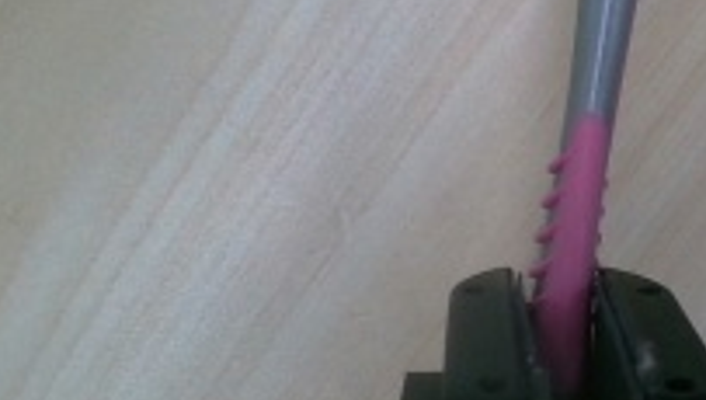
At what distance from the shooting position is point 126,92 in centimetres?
15.3

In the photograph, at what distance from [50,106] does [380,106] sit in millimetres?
61

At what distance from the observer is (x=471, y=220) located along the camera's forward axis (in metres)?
0.147

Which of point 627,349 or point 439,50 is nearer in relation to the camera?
point 627,349

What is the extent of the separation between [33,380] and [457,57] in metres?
0.102

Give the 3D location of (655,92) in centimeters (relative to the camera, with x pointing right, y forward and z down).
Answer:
(6.1, 14.7, -2.2)

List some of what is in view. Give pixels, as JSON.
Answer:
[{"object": "toothbrush", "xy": [579, 196]}]

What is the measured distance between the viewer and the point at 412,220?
0.148m

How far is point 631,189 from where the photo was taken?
14.6 centimetres

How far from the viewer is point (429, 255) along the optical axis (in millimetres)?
148

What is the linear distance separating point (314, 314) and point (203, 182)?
33mm

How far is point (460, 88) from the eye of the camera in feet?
0.489

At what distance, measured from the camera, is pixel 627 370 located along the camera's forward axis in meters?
0.078

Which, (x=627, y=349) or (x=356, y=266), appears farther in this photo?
(x=356, y=266)

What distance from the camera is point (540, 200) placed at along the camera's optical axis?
0.147 metres

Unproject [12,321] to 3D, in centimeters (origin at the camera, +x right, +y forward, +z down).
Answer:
(-6.3, 15.2, 2.3)

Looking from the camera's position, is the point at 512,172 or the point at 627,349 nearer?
the point at 627,349

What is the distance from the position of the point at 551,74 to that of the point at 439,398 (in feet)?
0.274
